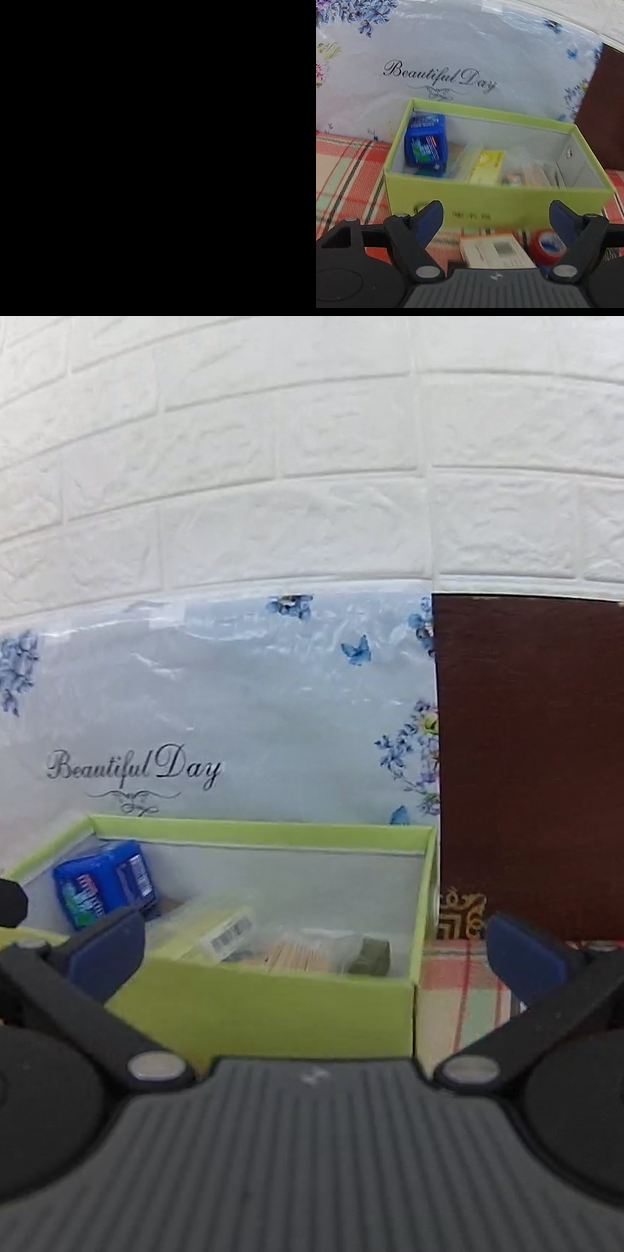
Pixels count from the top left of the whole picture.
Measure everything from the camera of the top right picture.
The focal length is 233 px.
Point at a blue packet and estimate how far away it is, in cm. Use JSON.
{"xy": [426, 143], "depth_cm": 30.1}
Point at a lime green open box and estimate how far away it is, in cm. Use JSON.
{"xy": [500, 201], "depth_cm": 24.9}
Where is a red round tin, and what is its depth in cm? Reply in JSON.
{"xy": [547, 247], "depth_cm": 24.7}
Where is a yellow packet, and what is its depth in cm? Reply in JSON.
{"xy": [488, 165], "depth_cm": 33.3}
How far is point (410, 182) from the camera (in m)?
0.217
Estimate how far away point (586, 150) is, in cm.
34.5
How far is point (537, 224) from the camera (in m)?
0.293
